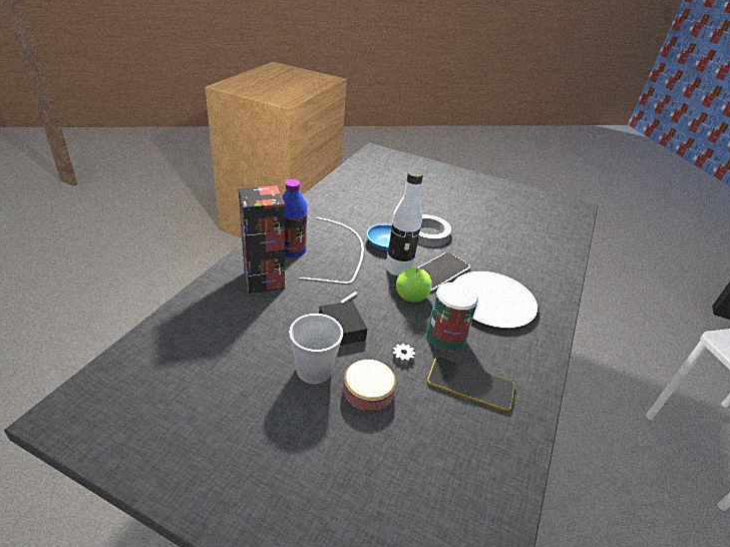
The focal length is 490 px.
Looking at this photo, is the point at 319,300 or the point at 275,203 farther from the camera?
the point at 319,300

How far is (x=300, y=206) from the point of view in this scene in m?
1.025

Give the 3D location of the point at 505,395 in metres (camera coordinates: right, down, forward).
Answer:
(0.236, 0.204, 0.828)

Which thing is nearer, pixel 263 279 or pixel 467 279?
pixel 263 279

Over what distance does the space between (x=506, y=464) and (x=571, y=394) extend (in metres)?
1.516

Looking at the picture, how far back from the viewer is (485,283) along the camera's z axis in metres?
1.074

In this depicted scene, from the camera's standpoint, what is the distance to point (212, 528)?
2.020 ft

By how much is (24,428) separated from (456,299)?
0.697m

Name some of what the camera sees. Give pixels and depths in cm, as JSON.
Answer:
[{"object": "box", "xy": [347, 321], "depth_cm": 90.1}, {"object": "phone", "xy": [471, 384], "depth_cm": 84.0}, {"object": "can", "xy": [369, 385], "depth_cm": 78.2}]

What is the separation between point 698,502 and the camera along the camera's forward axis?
1.745 m

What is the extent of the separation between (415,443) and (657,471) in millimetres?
1545

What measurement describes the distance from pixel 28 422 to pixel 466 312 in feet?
2.300

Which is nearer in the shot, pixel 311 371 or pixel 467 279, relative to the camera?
pixel 311 371

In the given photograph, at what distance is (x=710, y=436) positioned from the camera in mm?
1981

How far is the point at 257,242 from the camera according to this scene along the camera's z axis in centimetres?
91.3

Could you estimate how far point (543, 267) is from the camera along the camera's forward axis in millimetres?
1154

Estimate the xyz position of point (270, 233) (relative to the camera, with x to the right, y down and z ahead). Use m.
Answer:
(-0.176, -0.074, 0.911)

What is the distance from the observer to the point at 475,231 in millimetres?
1253
